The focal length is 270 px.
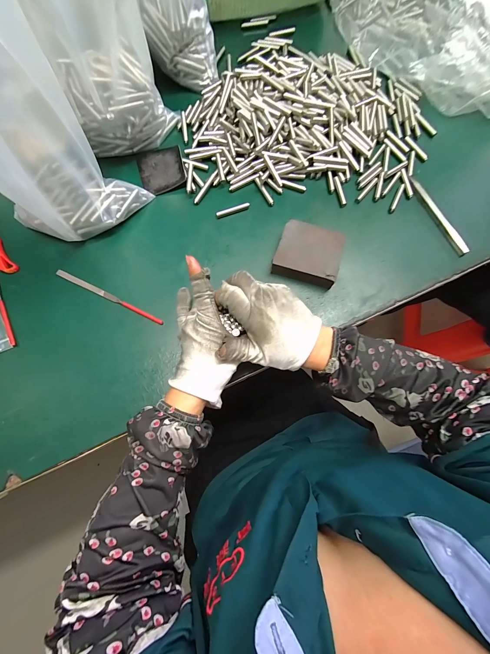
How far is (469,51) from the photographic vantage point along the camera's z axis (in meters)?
0.39

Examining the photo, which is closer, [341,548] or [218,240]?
[341,548]

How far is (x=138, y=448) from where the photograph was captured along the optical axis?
24.6cm

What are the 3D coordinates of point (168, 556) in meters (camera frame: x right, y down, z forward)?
(-0.069, 0.205, 0.240)

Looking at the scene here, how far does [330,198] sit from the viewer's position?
0.39 metres

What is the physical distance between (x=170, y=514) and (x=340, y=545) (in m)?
0.15

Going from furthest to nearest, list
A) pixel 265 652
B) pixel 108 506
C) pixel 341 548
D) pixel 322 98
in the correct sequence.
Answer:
pixel 322 98, pixel 108 506, pixel 341 548, pixel 265 652

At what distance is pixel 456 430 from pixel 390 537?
5.41 inches

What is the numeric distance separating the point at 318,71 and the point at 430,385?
51.6 centimetres

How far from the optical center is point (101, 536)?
22.6 centimetres

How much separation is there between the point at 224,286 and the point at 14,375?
274 millimetres

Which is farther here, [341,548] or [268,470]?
[268,470]

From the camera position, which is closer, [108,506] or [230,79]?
[108,506]

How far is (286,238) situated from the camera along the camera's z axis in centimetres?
34.2

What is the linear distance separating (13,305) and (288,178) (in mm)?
406

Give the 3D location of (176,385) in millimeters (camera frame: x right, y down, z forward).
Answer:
(-67, 57, 264)

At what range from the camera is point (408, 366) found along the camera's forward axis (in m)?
0.28

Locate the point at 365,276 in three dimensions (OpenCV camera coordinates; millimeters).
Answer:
(160, -67, 358)

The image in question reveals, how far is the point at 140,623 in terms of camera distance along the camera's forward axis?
0.20 metres

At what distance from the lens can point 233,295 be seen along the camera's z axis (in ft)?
0.86

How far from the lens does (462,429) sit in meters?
0.25

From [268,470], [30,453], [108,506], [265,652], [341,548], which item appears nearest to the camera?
[265,652]

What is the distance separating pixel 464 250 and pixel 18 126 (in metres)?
0.51
